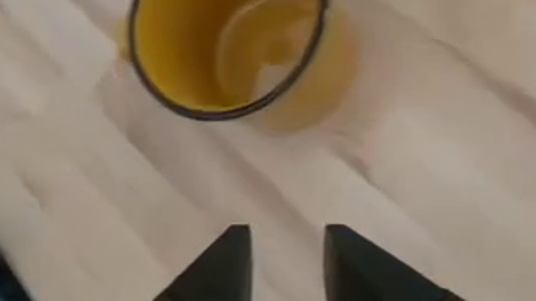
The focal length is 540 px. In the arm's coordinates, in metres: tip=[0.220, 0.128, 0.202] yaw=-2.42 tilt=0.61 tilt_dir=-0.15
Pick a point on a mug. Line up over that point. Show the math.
Mug: at (239, 51)
Where the gripper would land: (419, 220)
Error right in the image ≈ -0.114 m
Error up in the image ≈ 0.112 m
Image right, in the arm's axes = (cos(yaw), sin(yaw)) = (cos(-2.42), sin(-2.42)) = (-0.751, -0.661)
Image up, in the arm's axes = (-sin(yaw), cos(yaw)) = (0.661, -0.751)
Move = error right × image right + error up × image up = -0.114 × (-0.751, -0.661) + 0.112 × (0.661, -0.751) = (0.160, -0.009) m
Target = tip + move = (0.220, 0.128) + (0.160, -0.009) = (0.380, 0.119) m
Distance to move = √(0.160² + (-0.009)²) = 0.160 m
Lined up to begin with (within 0.02 m)? 0.160 ≥ 0.02, so no
